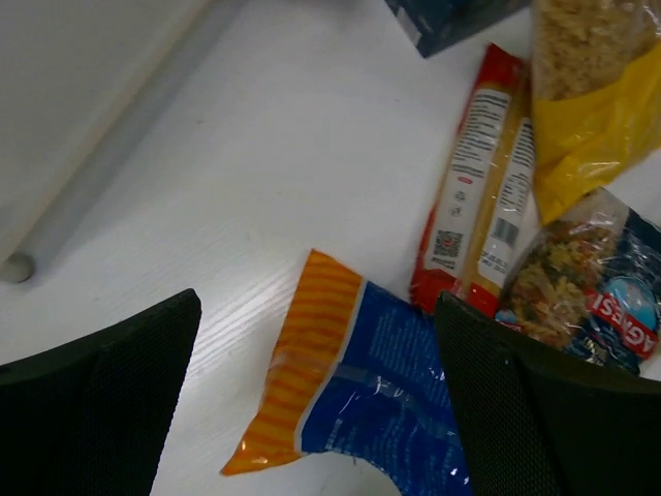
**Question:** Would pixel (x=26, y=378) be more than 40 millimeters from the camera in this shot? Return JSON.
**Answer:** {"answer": true}

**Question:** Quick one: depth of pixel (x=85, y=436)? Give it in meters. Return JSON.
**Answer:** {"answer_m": 0.080}

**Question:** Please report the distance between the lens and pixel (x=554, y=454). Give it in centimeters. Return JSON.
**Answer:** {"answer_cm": 6.7}

